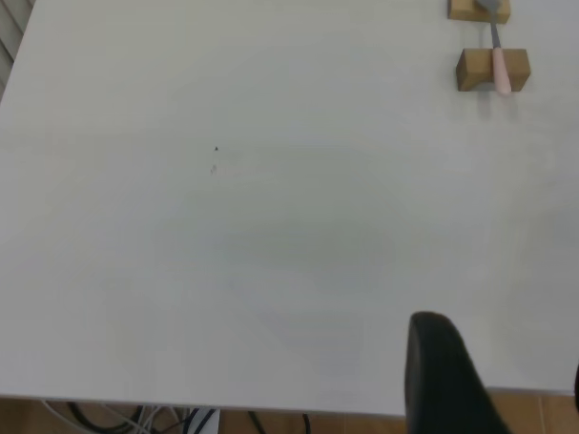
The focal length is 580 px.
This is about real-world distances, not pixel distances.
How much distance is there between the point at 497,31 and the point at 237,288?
371 millimetres

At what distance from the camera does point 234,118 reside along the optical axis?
1.852 ft

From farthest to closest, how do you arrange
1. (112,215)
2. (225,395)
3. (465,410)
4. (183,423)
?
1. (183,423)
2. (112,215)
3. (225,395)
4. (465,410)

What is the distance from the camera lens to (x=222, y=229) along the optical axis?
51.2cm

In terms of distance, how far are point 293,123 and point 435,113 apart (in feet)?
0.450

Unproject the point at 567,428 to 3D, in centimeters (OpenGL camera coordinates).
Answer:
(60.5, -46.3, -127.8)

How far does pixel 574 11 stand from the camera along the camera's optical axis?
2.032 feet

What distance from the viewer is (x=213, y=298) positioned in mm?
485

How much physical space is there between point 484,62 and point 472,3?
9.3 centimetres

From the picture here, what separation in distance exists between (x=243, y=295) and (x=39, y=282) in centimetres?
17.0

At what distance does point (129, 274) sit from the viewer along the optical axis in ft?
1.624

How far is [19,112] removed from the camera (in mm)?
571

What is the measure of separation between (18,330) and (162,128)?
0.218m

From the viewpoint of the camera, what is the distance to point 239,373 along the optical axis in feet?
1.501

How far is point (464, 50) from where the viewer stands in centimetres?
56.1

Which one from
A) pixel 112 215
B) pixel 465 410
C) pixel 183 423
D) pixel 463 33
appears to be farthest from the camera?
pixel 183 423

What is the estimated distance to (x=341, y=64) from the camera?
1.942 ft

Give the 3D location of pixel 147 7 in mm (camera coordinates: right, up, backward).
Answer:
(-151, 223, -629)

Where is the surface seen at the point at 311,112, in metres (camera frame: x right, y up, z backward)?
(0.021, 0.102, -0.567)

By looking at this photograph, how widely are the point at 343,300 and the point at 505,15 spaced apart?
0.349 m

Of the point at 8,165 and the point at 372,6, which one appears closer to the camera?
the point at 8,165

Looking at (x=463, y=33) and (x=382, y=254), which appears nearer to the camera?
(x=382, y=254)
